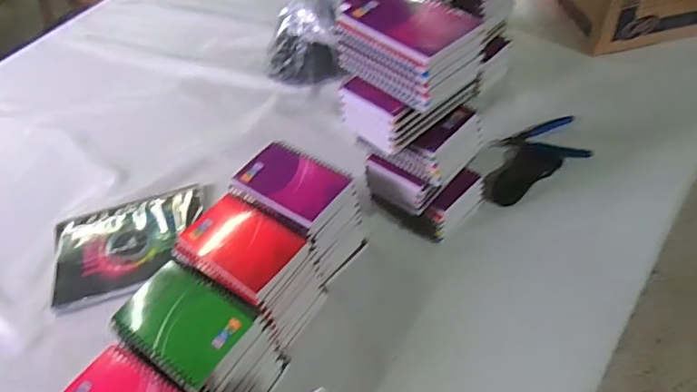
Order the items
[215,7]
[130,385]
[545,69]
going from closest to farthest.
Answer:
1. [130,385]
2. [545,69]
3. [215,7]

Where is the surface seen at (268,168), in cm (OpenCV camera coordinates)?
(-9.8, -3.4, 63.5)

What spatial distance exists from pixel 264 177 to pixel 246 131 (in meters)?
0.272

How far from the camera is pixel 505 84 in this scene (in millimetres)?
870

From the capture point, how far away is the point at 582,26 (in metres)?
0.891

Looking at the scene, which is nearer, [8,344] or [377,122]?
[377,122]

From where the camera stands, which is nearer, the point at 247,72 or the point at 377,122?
the point at 377,122

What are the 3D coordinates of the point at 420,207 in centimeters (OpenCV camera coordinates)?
(8.9, 1.4, 64.5)

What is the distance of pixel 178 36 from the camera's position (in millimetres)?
1101

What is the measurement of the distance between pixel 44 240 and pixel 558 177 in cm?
74.0

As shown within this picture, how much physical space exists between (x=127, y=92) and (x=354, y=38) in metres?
0.624

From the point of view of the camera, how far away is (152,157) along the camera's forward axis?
855 mm

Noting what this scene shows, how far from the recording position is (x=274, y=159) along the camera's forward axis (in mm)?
645

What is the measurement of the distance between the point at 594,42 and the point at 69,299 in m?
0.878

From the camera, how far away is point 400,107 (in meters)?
0.535

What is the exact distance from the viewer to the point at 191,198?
0.783m

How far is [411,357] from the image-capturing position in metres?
0.670

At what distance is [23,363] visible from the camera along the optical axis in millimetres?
642

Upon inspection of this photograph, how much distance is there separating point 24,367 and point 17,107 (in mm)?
570

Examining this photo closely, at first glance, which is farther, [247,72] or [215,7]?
[215,7]

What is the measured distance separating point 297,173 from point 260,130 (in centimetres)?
27.3

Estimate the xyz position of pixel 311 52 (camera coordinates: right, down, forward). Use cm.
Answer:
(-6.2, -24.1, 87.6)

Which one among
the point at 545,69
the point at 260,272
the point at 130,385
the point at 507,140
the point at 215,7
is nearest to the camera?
the point at 130,385
